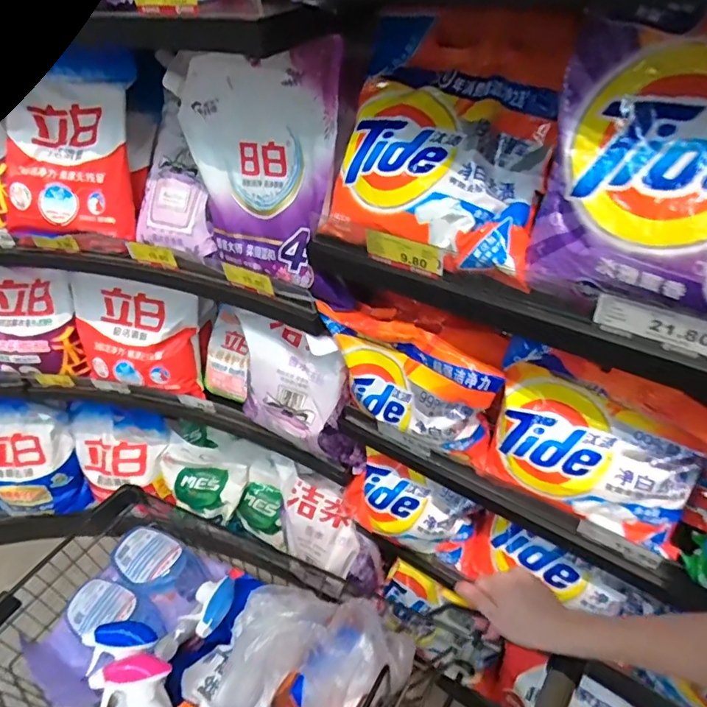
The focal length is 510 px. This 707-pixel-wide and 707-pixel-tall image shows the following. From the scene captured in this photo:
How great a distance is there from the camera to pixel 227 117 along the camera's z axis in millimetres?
675

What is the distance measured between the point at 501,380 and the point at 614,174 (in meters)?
0.273

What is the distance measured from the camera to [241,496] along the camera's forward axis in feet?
4.473

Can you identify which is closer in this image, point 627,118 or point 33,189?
point 627,118

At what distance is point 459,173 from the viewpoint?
512 millimetres

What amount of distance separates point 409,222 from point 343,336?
0.218 metres

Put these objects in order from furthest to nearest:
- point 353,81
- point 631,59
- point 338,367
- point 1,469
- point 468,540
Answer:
1. point 1,469
2. point 468,540
3. point 338,367
4. point 353,81
5. point 631,59

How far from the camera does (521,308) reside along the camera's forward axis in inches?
19.13

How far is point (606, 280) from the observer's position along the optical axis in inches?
16.60

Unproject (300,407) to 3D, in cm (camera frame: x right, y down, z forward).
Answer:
(-9.1, 9.2, 87.2)

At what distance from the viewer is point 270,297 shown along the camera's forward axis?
29.31 inches

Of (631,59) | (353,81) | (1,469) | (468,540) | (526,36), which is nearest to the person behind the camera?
(631,59)

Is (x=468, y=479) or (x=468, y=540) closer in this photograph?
(x=468, y=479)

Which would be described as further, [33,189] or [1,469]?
[1,469]

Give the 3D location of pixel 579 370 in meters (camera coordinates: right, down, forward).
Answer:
(0.247, 0.018, 0.561)

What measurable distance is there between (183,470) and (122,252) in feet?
2.368

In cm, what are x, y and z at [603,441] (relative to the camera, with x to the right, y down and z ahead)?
(28.5, 10.0, 58.5)

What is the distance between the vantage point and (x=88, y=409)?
142.8 centimetres

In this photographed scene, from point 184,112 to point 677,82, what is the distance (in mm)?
575

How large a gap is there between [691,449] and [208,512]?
119.0 cm

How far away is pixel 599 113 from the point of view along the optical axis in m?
0.387

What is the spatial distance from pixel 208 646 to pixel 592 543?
0.623 meters

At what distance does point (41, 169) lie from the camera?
83.4cm
